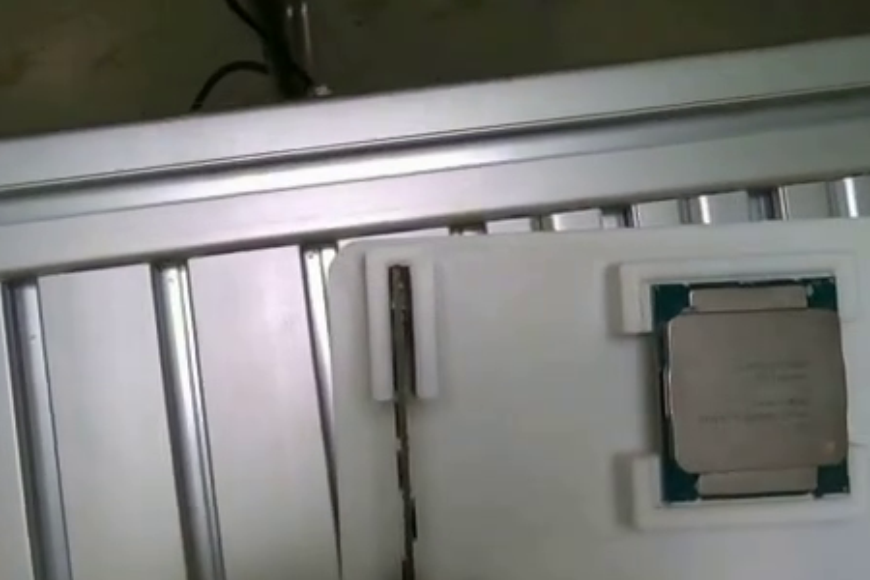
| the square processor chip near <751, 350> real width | 1.7 in |
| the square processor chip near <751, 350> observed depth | 7.1 in |
